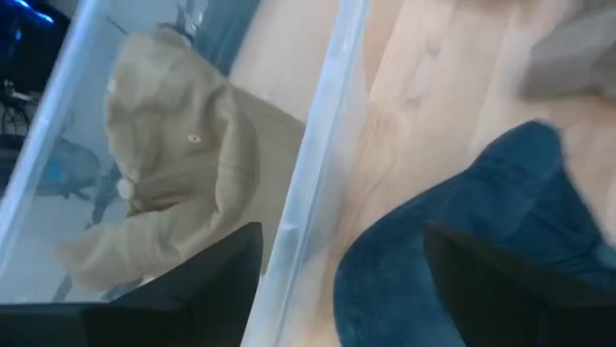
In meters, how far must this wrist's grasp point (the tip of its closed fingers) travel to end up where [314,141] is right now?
0.041

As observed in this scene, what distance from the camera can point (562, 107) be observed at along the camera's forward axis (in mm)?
234

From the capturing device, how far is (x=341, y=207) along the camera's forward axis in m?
0.272

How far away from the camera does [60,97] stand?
196 millimetres

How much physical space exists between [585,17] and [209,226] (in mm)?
281

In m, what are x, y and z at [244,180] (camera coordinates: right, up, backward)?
(-0.044, -0.003, -0.210)

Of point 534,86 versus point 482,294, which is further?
point 534,86

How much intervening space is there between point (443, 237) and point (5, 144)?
208.4 cm

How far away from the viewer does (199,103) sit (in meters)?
0.207

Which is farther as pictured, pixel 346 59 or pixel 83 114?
pixel 83 114

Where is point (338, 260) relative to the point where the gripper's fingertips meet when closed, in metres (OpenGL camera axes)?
(0.013, -0.052, -0.152)

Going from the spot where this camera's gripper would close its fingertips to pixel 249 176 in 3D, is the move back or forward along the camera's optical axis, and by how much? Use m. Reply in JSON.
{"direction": "forward", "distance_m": 0.104}

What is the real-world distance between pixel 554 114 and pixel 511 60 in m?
0.055

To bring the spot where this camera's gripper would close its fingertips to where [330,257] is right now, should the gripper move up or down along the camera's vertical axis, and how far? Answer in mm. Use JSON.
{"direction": "down", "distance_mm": 50}

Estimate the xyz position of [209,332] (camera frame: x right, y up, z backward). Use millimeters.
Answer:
(-21, -33, -66)

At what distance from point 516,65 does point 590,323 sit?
10.32 inches

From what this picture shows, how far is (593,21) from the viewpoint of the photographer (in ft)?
0.640

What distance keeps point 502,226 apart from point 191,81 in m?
0.224

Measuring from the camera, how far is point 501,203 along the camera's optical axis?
0.198 meters

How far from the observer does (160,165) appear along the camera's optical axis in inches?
8.98

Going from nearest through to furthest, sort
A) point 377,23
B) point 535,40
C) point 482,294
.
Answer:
point 482,294
point 535,40
point 377,23

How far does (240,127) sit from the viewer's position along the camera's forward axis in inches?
8.31

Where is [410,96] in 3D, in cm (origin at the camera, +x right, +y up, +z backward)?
(8.8, 7.0, -27.3)

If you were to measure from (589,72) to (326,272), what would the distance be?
0.768 ft

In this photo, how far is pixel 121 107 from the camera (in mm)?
212

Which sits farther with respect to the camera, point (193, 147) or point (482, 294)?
point (193, 147)

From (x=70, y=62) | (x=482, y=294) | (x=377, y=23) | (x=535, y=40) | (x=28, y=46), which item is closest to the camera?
(x=482, y=294)
